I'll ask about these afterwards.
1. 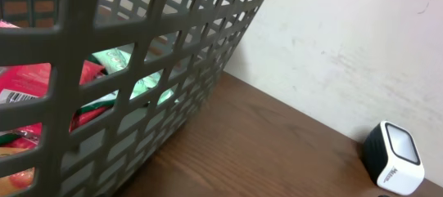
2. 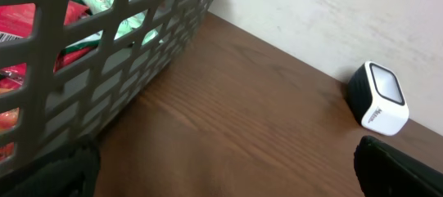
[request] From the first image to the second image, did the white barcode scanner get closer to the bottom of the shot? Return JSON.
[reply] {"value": "no"}
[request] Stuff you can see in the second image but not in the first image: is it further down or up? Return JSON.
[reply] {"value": "down"}
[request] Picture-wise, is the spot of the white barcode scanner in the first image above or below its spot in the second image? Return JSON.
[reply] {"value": "below"}
